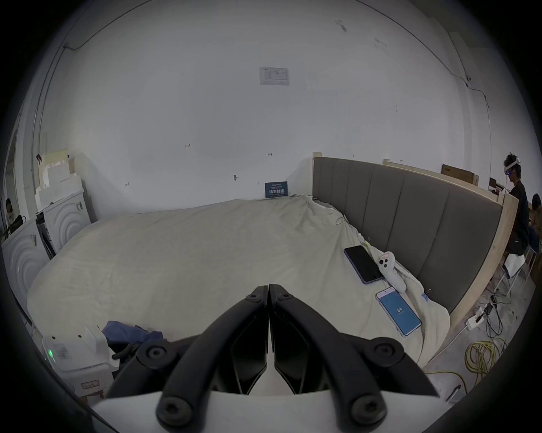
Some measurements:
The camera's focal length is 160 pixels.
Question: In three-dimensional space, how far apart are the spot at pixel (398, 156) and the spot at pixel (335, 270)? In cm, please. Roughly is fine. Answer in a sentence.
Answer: It's about 164 cm.

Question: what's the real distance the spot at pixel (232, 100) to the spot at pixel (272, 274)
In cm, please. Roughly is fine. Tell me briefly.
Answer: About 115 cm.

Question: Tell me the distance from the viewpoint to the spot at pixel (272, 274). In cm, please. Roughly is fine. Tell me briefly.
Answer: Roughly 46 cm from the viewpoint.

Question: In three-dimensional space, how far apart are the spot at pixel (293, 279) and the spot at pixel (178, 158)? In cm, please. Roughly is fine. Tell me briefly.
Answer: ~114 cm

